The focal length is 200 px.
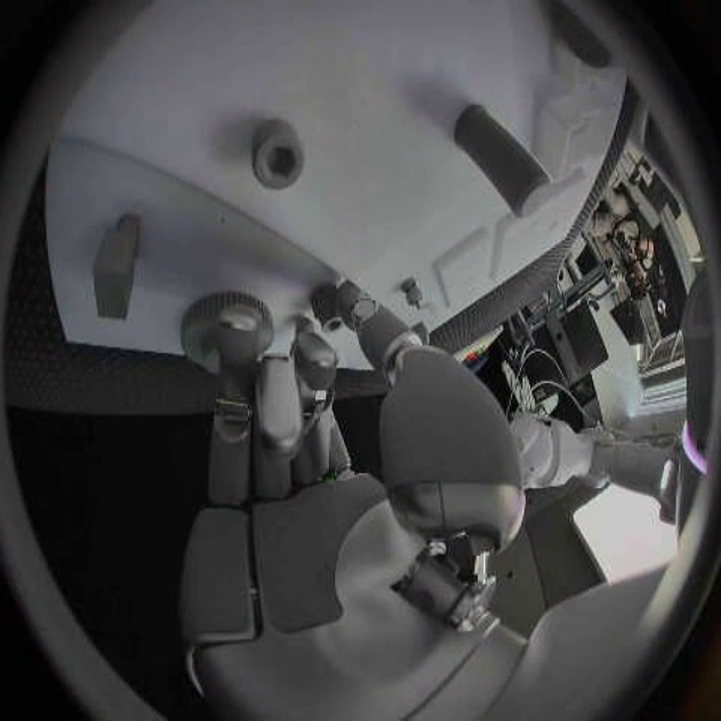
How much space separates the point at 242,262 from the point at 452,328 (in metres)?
0.375

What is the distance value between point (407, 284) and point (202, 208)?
14.5 centimetres

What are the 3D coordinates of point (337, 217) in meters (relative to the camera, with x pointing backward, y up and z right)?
(-0.077, 0.048, -0.007)

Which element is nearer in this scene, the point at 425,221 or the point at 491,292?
the point at 425,221

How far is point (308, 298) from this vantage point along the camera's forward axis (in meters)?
0.131

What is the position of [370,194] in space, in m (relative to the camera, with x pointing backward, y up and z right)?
(-0.073, 0.055, 0.006)

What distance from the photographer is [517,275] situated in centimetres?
26.0

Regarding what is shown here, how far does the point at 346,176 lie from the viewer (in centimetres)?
6.2

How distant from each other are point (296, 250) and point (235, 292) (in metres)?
0.040

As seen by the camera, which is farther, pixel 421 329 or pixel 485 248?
pixel 421 329

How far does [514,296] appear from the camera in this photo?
364 millimetres

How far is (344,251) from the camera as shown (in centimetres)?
9.6

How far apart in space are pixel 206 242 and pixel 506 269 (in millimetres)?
308

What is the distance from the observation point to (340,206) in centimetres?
7.3

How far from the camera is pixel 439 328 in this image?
1.069 ft

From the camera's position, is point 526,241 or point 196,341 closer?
point 196,341

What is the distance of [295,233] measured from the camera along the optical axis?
0.074 meters

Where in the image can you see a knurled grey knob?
(227, 319)
